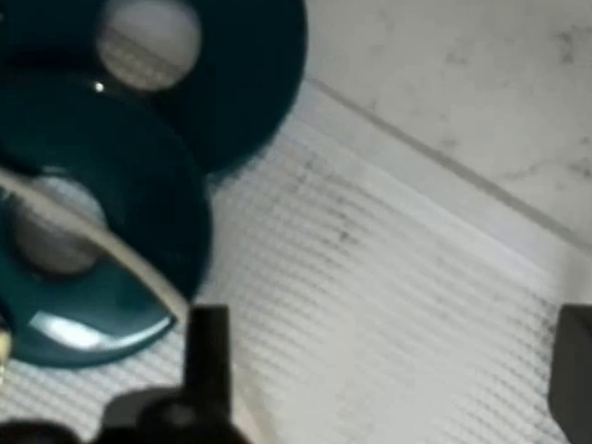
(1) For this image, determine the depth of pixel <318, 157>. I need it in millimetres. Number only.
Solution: 173
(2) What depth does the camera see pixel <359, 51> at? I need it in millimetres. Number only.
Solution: 172
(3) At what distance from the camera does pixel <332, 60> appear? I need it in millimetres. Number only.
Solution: 172
